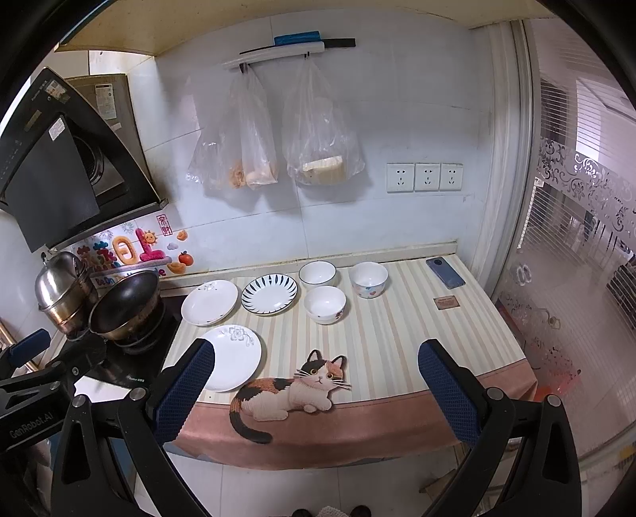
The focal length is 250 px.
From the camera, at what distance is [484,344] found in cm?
50.9

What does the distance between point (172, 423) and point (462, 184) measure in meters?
0.875

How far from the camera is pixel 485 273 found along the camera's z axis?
0.727 m

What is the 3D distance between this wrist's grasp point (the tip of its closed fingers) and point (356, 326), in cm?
52.2

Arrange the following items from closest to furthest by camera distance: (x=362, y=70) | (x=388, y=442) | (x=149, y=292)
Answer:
(x=388, y=442)
(x=362, y=70)
(x=149, y=292)

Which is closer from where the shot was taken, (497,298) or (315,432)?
(315,432)

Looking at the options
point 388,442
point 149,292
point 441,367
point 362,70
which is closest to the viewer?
point 441,367

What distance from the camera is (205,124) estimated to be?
0.532 m

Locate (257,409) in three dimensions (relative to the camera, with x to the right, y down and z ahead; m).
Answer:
(-0.132, 0.306, 0.463)

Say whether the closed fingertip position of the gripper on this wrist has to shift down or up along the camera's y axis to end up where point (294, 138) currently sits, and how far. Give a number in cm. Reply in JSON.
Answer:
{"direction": "up", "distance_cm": 36.1}

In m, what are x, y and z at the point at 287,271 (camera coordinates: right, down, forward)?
(-0.104, 0.007, 0.836)

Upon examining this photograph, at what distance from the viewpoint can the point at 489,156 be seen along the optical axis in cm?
60.6

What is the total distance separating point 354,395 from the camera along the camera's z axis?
47.3cm

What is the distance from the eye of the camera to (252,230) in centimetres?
74.9

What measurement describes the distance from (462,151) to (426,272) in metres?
0.422

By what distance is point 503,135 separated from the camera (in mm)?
486

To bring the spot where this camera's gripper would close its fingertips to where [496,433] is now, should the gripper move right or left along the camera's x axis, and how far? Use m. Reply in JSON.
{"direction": "right", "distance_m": 0.052}

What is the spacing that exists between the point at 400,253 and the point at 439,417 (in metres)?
0.561

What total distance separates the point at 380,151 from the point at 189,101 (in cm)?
55.7

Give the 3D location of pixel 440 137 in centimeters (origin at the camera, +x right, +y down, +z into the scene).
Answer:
(36.3, -39.3, 58.5)

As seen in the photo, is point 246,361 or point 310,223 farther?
point 310,223

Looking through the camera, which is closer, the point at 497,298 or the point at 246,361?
the point at 246,361

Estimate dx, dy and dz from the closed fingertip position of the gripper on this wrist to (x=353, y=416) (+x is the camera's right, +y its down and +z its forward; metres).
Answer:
(0.073, 0.264, 0.307)

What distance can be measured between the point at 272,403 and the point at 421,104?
852mm

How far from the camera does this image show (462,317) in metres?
0.596

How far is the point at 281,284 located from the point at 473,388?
0.738 metres

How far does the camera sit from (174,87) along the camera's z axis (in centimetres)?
44.5
